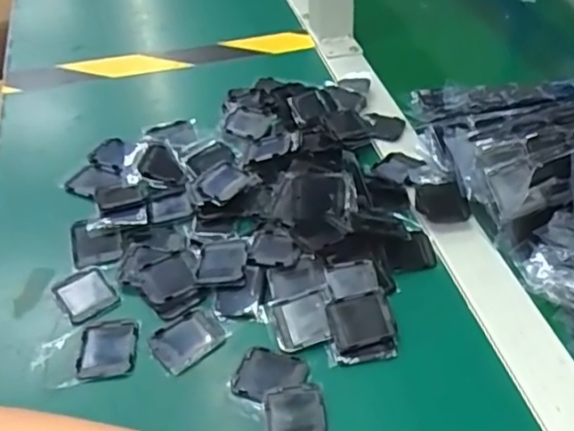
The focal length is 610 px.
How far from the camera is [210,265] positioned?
419 mm

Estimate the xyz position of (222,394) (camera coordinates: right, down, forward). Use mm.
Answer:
(-36, 102, 357)

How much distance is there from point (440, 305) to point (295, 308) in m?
0.095

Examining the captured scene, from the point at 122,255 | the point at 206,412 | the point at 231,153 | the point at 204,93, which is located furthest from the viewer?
the point at 204,93

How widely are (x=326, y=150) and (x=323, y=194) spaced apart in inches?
2.29

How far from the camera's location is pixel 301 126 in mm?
526

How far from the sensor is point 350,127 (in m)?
0.515

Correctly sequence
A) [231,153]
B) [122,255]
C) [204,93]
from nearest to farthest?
1. [122,255]
2. [231,153]
3. [204,93]

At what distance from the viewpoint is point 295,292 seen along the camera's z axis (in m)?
0.393

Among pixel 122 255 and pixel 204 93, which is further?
pixel 204 93

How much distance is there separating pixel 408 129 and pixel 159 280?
0.248m

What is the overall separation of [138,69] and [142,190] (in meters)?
0.207

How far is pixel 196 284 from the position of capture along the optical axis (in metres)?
0.408

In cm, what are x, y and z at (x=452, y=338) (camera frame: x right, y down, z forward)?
(10.2, 7.6, 37.1)

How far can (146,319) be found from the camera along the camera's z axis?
40.0 cm

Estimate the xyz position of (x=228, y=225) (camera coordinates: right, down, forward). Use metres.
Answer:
(-0.042, 0.007, 0.453)

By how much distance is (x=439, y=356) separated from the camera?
36.5 centimetres

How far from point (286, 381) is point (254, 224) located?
129 mm

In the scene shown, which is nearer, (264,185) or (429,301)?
(429,301)

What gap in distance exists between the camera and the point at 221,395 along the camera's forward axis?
0.357 metres

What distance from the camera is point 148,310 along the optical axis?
406mm

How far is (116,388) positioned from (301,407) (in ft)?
0.355

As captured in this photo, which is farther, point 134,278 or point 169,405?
point 134,278
